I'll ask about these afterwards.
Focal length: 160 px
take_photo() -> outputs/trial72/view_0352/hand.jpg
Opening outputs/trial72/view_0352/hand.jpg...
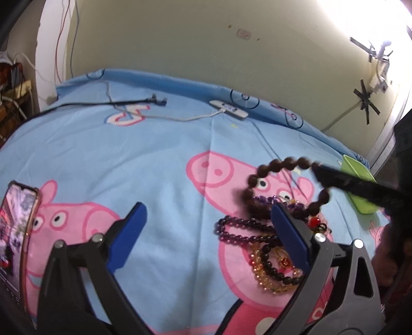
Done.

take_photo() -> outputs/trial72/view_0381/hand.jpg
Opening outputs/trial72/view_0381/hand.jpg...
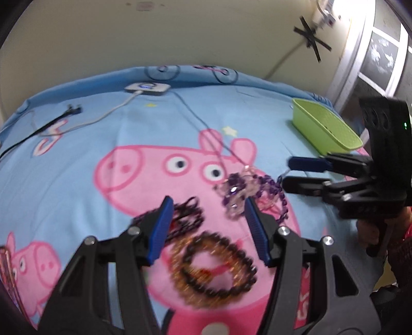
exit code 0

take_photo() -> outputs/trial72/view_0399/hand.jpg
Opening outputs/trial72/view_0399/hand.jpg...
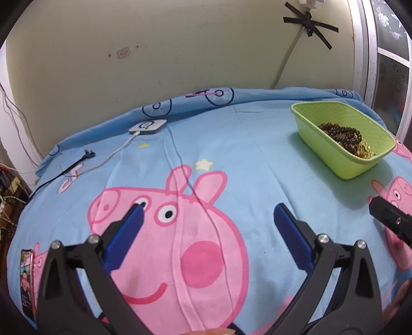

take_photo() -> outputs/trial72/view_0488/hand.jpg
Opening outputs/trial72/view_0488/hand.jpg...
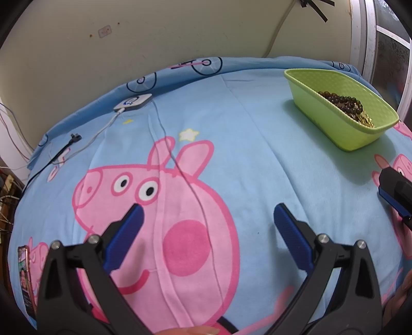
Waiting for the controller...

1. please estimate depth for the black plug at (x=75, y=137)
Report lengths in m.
The z-distance from the camera to the black plug at (x=75, y=137) is 0.288 m.
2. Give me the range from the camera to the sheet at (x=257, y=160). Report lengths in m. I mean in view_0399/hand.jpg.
The estimated depth of the sheet at (x=257, y=160) from the camera is 0.222 m.
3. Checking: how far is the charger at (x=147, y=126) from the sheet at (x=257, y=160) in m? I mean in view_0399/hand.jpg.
Measured point to point, the charger at (x=147, y=126) and the sheet at (x=257, y=160) are 0.266 m apart.
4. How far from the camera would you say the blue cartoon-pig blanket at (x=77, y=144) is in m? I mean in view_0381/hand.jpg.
The blue cartoon-pig blanket at (x=77, y=144) lies at roughly 0.175 m from the camera.
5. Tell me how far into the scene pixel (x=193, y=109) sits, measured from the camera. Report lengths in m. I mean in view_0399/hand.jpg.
From where the picture was taken, pixel (x=193, y=109) is about 0.364 m away.
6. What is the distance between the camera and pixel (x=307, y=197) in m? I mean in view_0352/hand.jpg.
Measured from the camera, pixel (x=307, y=197) is 0.214 m away.
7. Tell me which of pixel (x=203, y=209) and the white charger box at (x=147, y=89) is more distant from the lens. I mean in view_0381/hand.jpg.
Comparing pixel (x=203, y=209) with the white charger box at (x=147, y=89), the object at greater depth is the white charger box at (x=147, y=89).
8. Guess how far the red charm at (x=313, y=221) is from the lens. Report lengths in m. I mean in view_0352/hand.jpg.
Seen from the camera, the red charm at (x=313, y=221) lies at a depth of 0.164 m.
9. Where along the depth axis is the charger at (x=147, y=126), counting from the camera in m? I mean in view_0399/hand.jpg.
The camera sees the charger at (x=147, y=126) at a depth of 0.354 m.
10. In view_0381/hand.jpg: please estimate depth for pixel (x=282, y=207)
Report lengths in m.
From the lens, pixel (x=282, y=207) is about 0.167 m away.
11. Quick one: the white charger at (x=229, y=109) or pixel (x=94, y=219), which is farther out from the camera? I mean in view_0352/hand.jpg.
Out of pixel (x=94, y=219) and the white charger at (x=229, y=109), the one further from the camera is the white charger at (x=229, y=109).
